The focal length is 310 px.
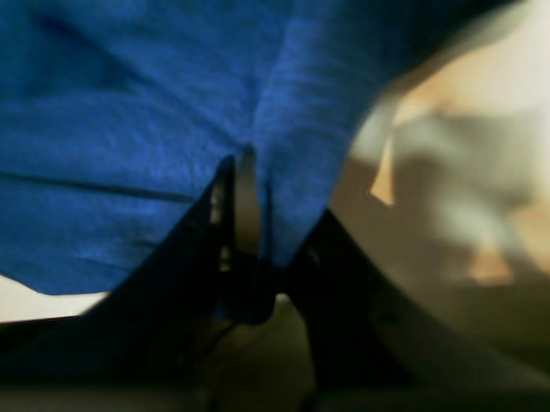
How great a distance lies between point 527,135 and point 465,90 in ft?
0.078

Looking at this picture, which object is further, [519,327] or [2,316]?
[2,316]

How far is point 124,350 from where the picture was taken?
0.048 metres

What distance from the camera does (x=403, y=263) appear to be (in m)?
0.133

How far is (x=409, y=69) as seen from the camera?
101 mm

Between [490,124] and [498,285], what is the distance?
65 mm

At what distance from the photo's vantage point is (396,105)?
0.107m

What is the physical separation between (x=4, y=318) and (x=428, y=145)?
12.81 inches

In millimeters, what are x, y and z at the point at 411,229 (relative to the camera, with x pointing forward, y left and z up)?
(127, -53, -9)

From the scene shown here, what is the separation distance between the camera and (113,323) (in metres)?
0.053

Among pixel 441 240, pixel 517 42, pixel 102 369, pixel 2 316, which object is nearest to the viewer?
pixel 102 369

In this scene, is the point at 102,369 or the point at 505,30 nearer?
the point at 102,369

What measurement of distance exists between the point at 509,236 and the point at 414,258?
0.033 meters

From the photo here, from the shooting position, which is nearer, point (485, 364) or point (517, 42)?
point (485, 364)

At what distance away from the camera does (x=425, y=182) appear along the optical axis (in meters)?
0.118

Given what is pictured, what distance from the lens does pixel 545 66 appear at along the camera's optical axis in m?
0.092

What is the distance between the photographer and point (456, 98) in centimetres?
10.3

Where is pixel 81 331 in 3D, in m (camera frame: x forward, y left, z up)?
(0.051, 0.033, -0.021)

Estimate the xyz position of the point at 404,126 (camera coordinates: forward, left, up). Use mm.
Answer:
(111, -44, 28)

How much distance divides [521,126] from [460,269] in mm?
57

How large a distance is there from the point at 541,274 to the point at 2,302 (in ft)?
1.111

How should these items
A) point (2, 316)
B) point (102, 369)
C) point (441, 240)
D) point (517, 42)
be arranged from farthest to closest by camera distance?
point (2, 316) → point (441, 240) → point (517, 42) → point (102, 369)

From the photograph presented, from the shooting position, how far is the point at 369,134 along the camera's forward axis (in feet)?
0.380
